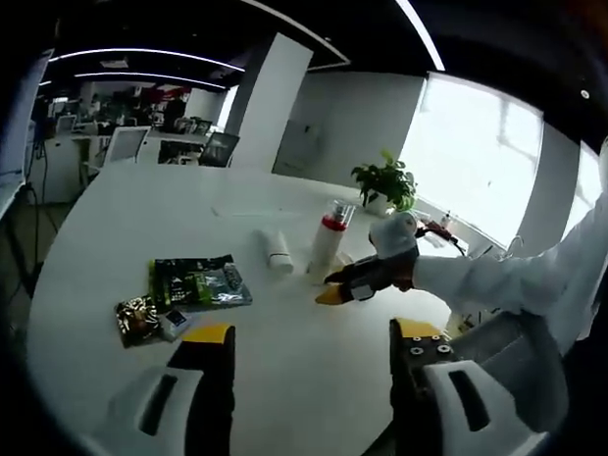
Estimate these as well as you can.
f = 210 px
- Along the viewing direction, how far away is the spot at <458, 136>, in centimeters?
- 184.0 centimeters
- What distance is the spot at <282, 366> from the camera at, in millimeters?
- 212 millimeters
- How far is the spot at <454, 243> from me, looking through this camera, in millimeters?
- 1193 millimeters
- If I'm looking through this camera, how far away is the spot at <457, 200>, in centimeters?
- 194.9 centimeters
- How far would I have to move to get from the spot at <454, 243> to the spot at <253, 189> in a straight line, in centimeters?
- 136.1 centimeters
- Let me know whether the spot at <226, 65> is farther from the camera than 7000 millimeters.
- No
